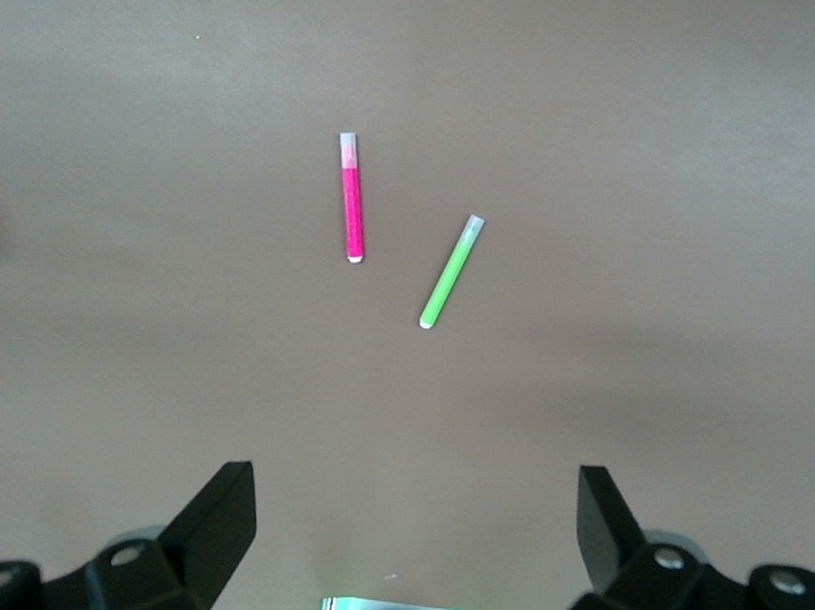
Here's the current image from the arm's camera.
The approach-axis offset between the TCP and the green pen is four hundred thirty millimetres.
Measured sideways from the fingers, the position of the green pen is sixteen millimetres to the right.
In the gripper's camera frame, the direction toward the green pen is up.
